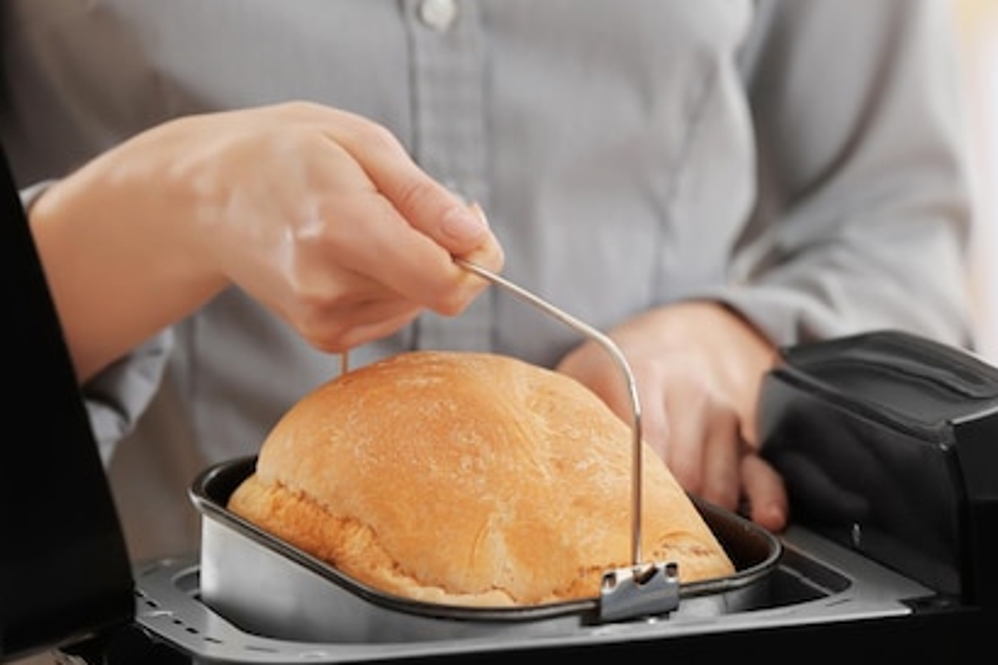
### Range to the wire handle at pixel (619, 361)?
Maybe 107.2 centimeters.

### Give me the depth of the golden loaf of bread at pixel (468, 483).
It's about 106.5 centimeters away.

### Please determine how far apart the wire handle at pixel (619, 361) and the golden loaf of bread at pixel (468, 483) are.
It's about 6.5 centimeters.

